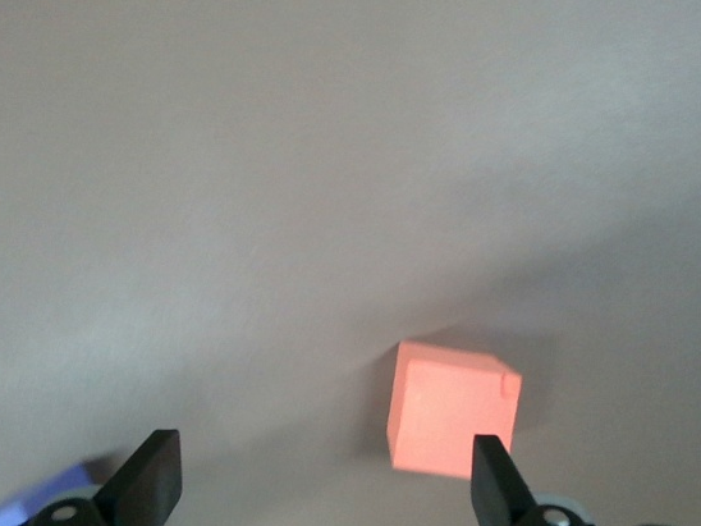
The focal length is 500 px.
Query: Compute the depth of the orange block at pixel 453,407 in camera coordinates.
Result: About 265 mm
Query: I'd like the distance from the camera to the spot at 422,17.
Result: About 322 mm
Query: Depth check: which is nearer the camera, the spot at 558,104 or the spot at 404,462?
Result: The spot at 404,462
